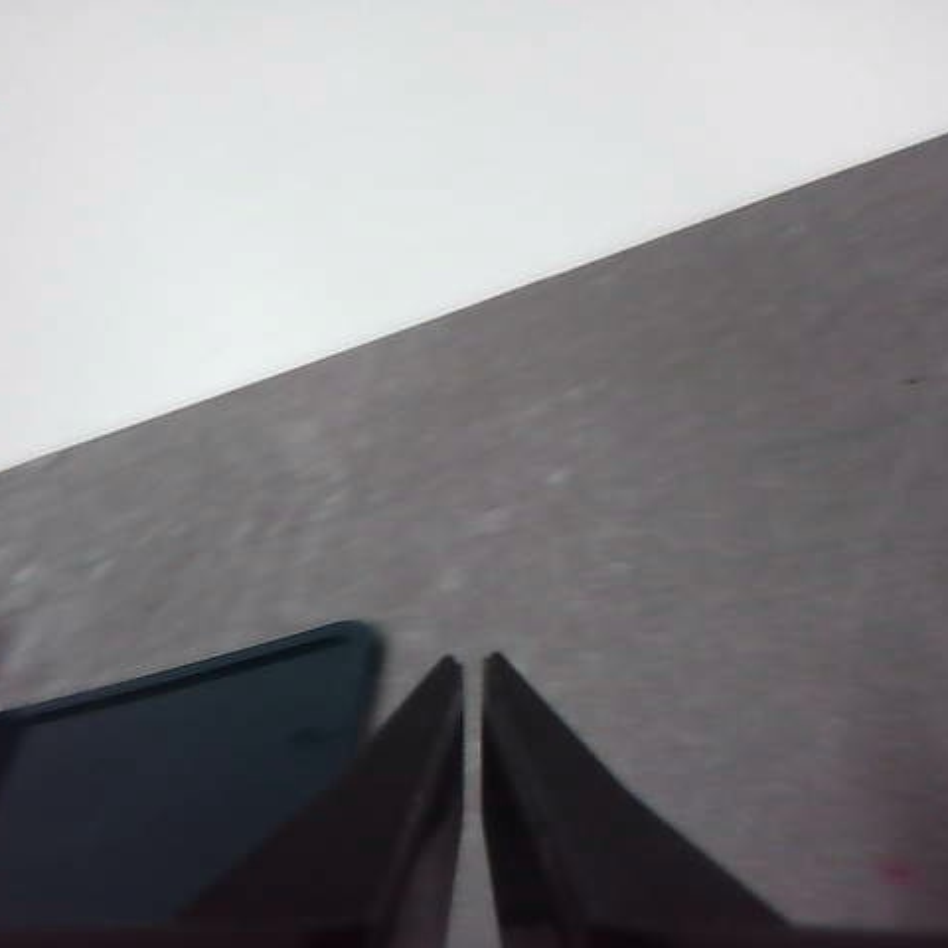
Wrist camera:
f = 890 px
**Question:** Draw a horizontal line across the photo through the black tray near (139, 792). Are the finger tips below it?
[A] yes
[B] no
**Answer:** [B] no

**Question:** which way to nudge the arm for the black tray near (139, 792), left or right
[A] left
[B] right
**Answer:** [A] left

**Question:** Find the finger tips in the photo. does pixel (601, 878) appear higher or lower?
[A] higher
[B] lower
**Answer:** [B] lower

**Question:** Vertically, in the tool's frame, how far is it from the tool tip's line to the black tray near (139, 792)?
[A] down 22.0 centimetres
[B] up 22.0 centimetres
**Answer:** [A] down 22.0 centimetres

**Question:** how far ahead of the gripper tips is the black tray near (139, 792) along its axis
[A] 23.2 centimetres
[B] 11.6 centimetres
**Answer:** [A] 23.2 centimetres

